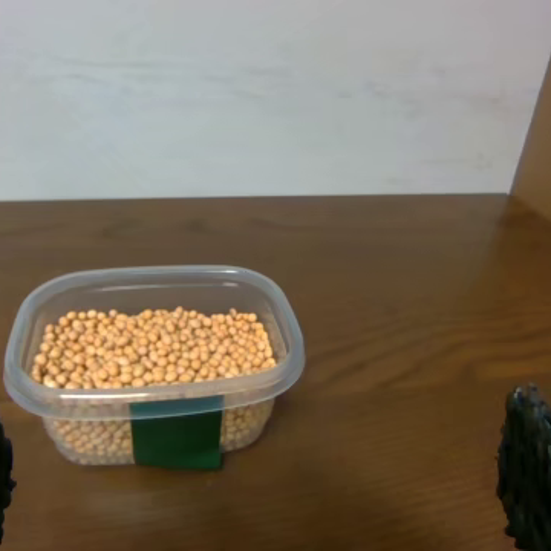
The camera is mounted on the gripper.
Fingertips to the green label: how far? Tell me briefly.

17.6 centimetres from the fingertips.

